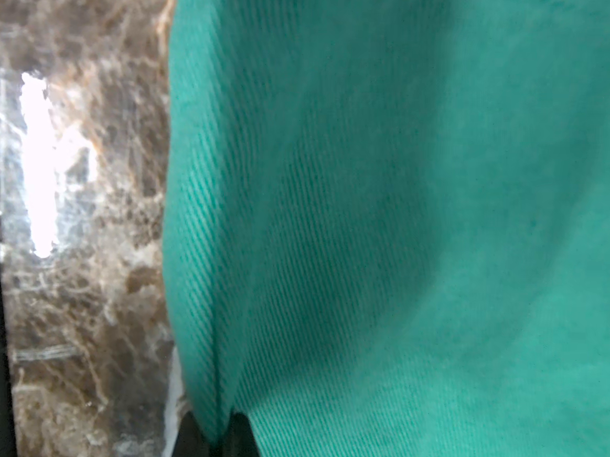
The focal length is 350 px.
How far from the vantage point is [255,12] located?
0.230ft

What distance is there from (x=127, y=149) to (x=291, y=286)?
0.167 feet

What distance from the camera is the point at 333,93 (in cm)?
8.3

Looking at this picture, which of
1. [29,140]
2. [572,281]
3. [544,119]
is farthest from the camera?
[572,281]

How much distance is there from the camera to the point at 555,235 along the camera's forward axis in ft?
0.387

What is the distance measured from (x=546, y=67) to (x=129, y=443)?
14.3cm

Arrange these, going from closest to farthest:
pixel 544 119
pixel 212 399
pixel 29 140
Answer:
pixel 29 140 < pixel 212 399 < pixel 544 119

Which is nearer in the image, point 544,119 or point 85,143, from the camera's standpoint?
point 85,143

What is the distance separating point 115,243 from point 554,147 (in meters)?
0.115

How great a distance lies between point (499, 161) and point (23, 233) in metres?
0.118

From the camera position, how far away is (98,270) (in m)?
0.076

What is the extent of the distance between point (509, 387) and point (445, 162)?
0.254 ft

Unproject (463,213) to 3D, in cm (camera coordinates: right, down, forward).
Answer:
(4.0, -0.4, 10.4)

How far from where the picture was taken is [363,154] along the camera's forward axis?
9.0 centimetres

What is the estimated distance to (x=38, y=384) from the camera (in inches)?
3.09

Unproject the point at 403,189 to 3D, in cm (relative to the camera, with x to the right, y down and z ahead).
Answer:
(2.3, -0.9, 9.6)

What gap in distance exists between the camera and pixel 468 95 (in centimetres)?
9.5

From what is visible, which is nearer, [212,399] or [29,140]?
[29,140]

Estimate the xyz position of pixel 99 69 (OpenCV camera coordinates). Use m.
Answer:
(-0.042, -0.031, 0.065)

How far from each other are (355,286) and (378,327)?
0.048 feet

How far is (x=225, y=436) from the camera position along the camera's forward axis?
80 millimetres

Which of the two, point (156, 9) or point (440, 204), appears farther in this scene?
point (440, 204)

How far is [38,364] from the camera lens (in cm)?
7.7
